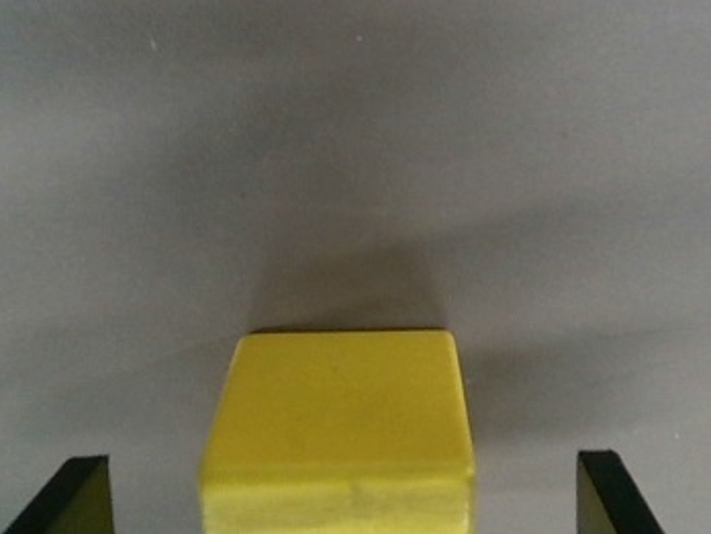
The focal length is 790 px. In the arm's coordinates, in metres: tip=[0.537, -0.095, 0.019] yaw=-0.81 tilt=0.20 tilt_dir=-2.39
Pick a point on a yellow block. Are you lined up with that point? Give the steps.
Yellow block: at (340, 494)
Where the gripper would land: (345, 467)
Gap right in the image: about 0.001 m
Gap up in the image: about 0.013 m, after correcting for the viewing angle (in raw pixels, the point is below the landing spot)
Image right, in the arm's axes = (cos(yaw), sin(yaw)) = (cos(-0.81), sin(-0.81)) = (0.689, -0.724)
Image up, in the arm's axes = (-sin(yaw), cos(yaw)) = (0.724, 0.689)
Move = gap right * image right + gap up * image up = 0.001 * (0.689, -0.724) + 0.013 * (0.724, 0.689) = (0.010, 0.008) m
Target = tip + move = (0.537, -0.095) + (0.010, 0.008) = (0.547, -0.087) m
Distance to move = sqrt(0.010^2 + 0.008^2) = 0.013 m
Lined up (within 0.02 m)? 0.013 < 0.02, so yes
